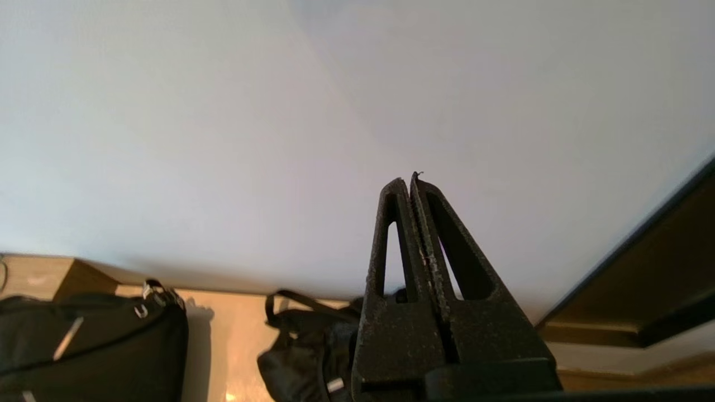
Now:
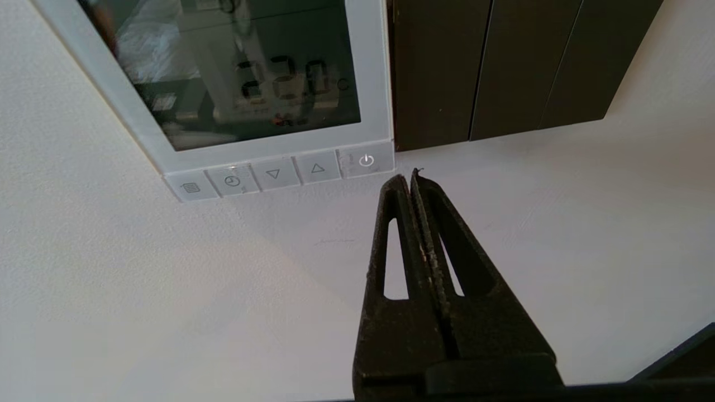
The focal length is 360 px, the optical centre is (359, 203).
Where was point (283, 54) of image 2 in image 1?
out of view
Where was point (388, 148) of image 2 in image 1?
out of view
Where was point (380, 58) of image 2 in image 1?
out of view
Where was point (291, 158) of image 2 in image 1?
out of view
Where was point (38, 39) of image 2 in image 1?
out of view
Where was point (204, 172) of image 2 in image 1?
out of view
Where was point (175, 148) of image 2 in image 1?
out of view
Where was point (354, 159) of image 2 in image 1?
out of view
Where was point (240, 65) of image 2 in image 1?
out of view
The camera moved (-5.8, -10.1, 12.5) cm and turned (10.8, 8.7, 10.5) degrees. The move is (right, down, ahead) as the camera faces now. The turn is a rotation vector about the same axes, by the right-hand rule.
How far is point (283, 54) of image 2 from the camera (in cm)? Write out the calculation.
In image 1: out of view, so can't triangulate
Estimated depth: about 10.2 cm
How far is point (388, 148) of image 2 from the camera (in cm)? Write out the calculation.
In image 1: out of view, so can't triangulate
Estimated depth: about 13.0 cm
